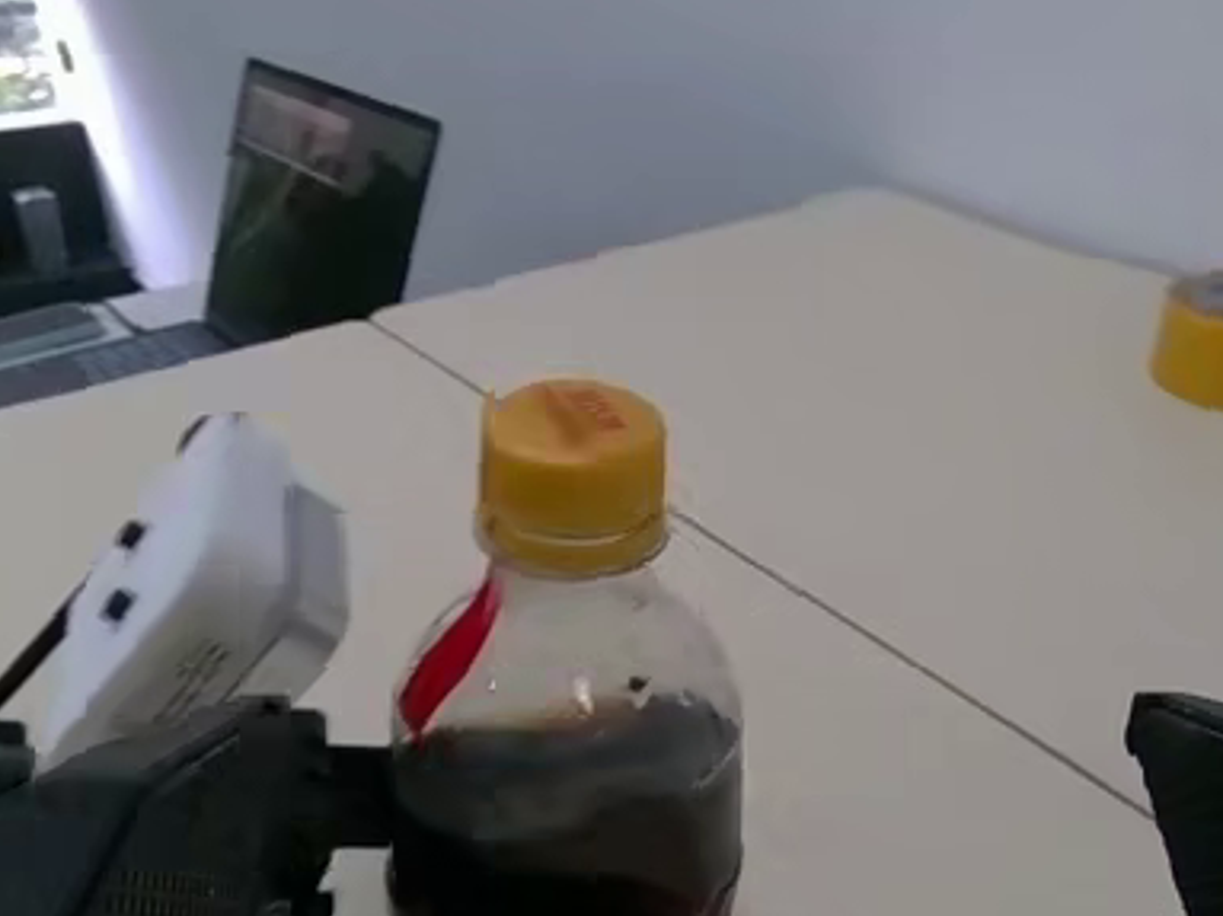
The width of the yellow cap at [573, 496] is 0.03 meters.
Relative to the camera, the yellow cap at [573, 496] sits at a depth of 0.19 meters.
